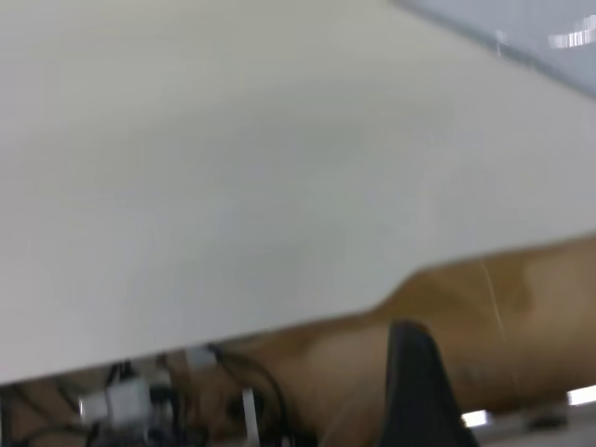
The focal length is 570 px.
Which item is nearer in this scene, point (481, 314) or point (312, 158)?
point (312, 158)

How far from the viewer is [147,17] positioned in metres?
0.476

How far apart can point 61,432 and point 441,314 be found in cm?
91.7

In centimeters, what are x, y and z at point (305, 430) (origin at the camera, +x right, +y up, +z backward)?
(0.3, -45.0, -128.5)

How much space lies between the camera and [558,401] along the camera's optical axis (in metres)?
1.302

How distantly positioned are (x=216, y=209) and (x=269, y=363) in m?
0.904

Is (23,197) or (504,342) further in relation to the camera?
(504,342)

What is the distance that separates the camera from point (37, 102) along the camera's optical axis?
0.459 metres

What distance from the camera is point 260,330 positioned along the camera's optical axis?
443 mm

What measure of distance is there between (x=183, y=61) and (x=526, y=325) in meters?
1.116

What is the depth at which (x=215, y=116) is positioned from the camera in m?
0.466

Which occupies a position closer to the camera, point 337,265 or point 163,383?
point 337,265

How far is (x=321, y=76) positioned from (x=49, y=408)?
1.176m

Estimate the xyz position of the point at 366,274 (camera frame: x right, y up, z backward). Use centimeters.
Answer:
(4.9, -3.5, -45.0)

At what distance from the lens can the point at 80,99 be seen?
46.2 centimetres

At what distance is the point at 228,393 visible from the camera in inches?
50.72

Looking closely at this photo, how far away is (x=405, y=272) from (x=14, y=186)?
12.31 inches

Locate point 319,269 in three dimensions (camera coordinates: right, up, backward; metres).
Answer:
(0.012, -0.031, -0.450)

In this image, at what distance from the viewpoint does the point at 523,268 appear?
1.377 metres

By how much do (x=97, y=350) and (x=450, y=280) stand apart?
1.072 m

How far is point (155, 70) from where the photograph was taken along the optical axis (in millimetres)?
469
